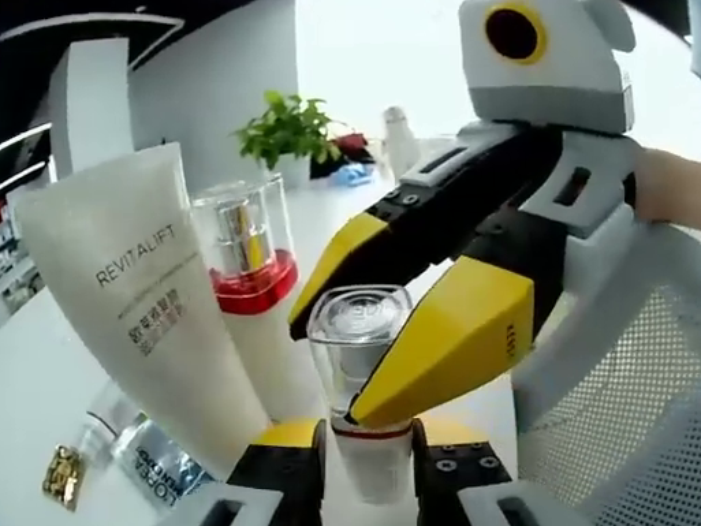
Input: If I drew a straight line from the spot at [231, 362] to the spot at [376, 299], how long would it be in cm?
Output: My estimate is 5.8cm.
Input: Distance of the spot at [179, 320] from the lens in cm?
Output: 7.5cm from the camera.
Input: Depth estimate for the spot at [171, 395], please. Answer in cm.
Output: Approximately 6.6cm.
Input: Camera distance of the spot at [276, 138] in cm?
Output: I'd estimate 88.9cm.
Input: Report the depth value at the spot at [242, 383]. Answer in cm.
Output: About 9.8cm.
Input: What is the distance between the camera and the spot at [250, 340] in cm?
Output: 10.7cm from the camera.
